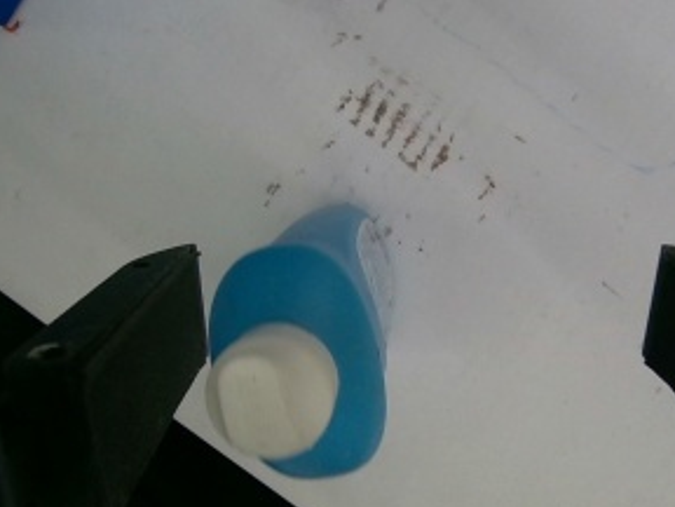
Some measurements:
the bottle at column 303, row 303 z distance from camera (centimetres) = 15
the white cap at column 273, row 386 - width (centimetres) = 3
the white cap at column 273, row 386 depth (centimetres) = 12
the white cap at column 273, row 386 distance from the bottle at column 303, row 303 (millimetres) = 32
